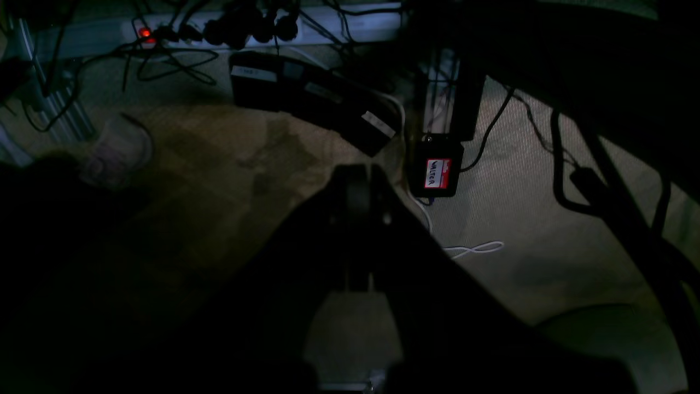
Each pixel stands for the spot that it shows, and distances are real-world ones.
[request] Straight-line distance, the spot at pixel (197, 134) to the spot at pixel (498, 215)? Answer in a sentence.
[reply] Between the spot at pixel (197, 134) and the spot at pixel (498, 215), the distance is 32.4 centimeters.
[request] Straight-line distance, the spot at pixel (233, 152) to the spot at pixel (180, 122)? Answer in a sentence.
[reply] Between the spot at pixel (233, 152) and the spot at pixel (180, 122), the distance is 5.3 centimeters.
[request] Straight-line distance, the spot at pixel (163, 133) to the spot at pixel (569, 235)? Answer in a sentence.
[reply] Between the spot at pixel (163, 133) and the spot at pixel (569, 235), the distance is 44.4 centimeters.
[request] Pick the farther one: the spot at pixel (180, 122) or the spot at pixel (569, 235). Answer in a sentence.
[reply] Of the spot at pixel (180, 122) and the spot at pixel (569, 235), the more distant from the viewpoint is the spot at pixel (569, 235).
[request] Camera-to-spot at pixel (539, 245) range? Answer in a sentence.
[reply] The range from the camera to the spot at pixel (539, 245) is 34.7 centimeters.
[request] distance from camera to the spot at pixel (233, 152)? Answer in a sentence.
[reply] The camera sees the spot at pixel (233, 152) at a depth of 29.2 centimeters.
[request] the depth at the spot at pixel (498, 215)? Tell me briefly.
[reply] The depth of the spot at pixel (498, 215) is 33.2 centimeters.
